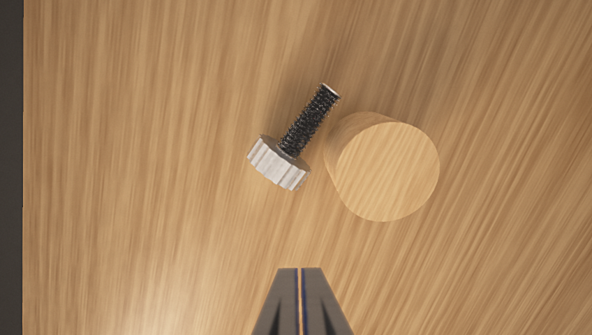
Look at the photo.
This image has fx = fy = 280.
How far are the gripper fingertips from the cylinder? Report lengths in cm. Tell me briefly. I estimate 8.7 cm.
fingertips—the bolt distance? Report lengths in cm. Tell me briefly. 9.9 cm away.
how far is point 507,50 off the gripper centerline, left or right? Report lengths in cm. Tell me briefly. Approximately 13.2 cm right.
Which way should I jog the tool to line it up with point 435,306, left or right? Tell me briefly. Right, no doubt.
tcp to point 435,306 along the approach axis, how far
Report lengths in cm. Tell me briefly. Roughly 12.1 cm.
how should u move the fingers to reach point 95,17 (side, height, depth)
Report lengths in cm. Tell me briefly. 11.4 cm left, 8.1 cm up and 12.4 cm forward in the hand's frame.
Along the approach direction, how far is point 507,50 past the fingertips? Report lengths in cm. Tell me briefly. 12.8 cm from the fingertips.
